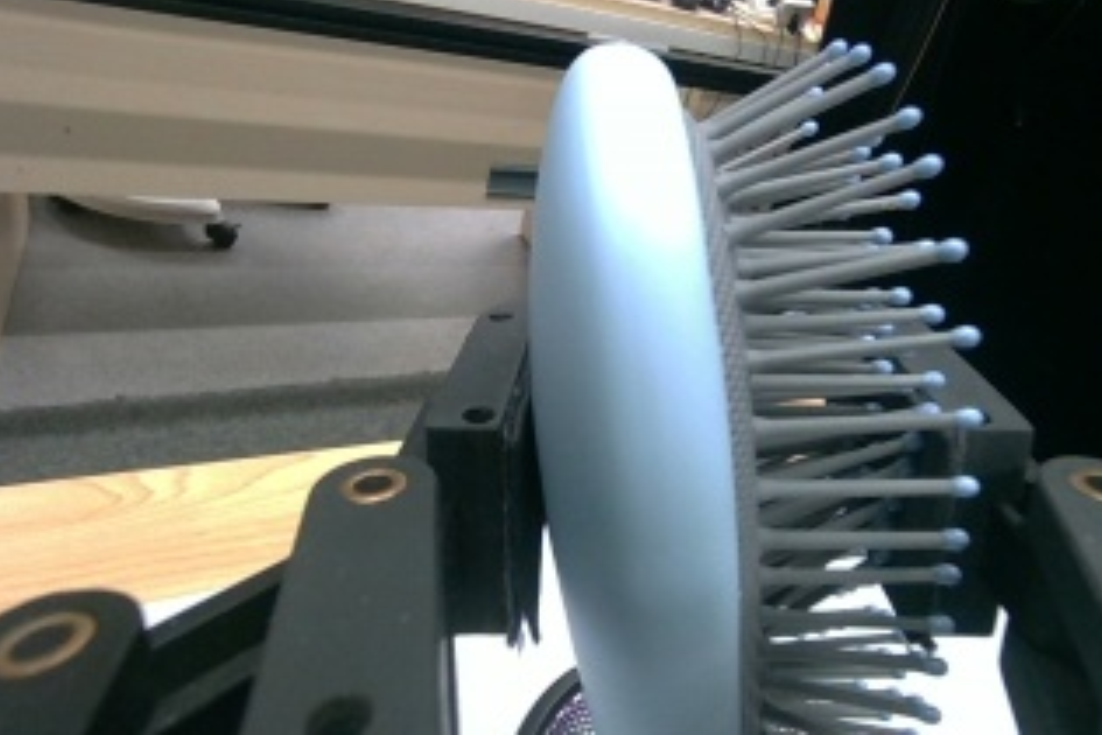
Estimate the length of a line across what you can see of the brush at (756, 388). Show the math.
Real span: about 4.6 cm
Opposite edges: (535, 393), (947, 384)
Apparent span = sqrt((947 - 535)^2 + (393 - 384)^2) = 412 px
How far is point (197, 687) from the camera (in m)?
0.062
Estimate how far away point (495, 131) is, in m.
1.376
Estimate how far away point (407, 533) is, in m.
0.065
